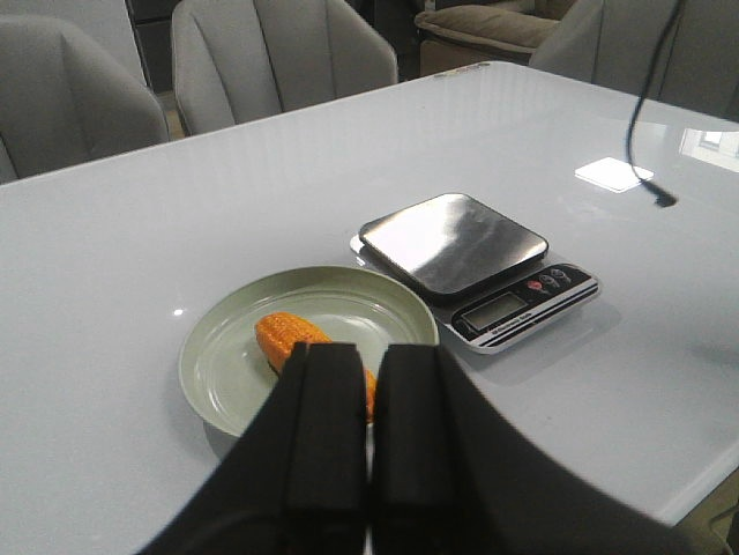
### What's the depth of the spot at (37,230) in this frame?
66.7 centimeters.

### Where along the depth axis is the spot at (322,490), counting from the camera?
7.4 centimeters.

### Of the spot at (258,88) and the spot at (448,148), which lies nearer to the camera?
The spot at (448,148).

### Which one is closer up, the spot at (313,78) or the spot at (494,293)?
The spot at (494,293).

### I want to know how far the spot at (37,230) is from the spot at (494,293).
53.2 centimeters.

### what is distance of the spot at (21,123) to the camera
100.7 centimeters.

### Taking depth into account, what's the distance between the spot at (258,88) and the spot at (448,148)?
58.1 centimeters.

